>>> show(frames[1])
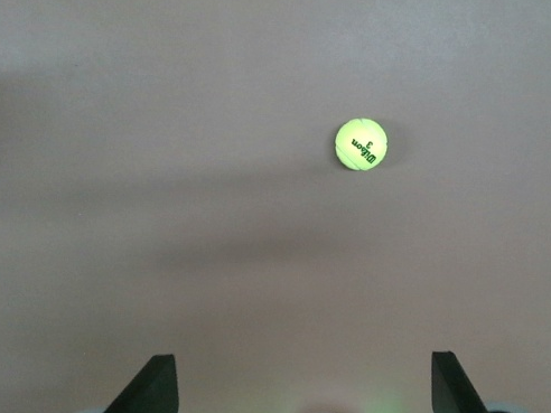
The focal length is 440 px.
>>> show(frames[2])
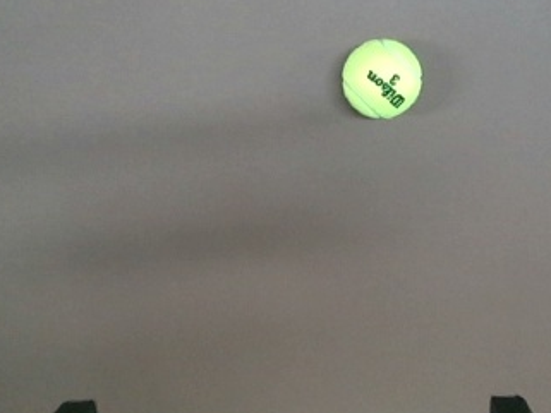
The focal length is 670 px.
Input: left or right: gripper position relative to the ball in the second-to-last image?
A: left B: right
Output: A
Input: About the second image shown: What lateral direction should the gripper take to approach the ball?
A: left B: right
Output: B
